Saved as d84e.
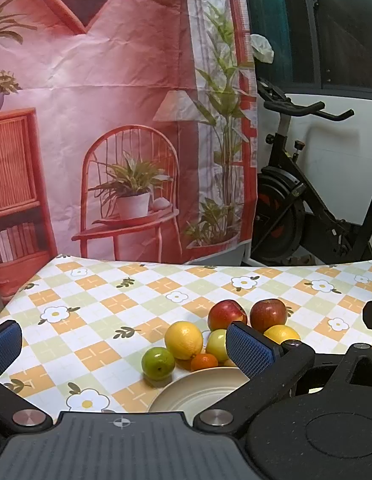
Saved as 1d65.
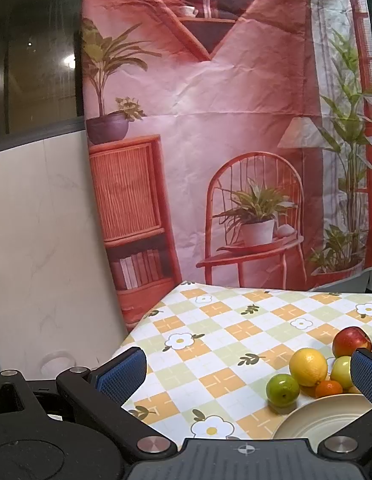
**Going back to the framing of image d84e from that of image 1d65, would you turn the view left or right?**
right

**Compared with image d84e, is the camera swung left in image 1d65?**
yes

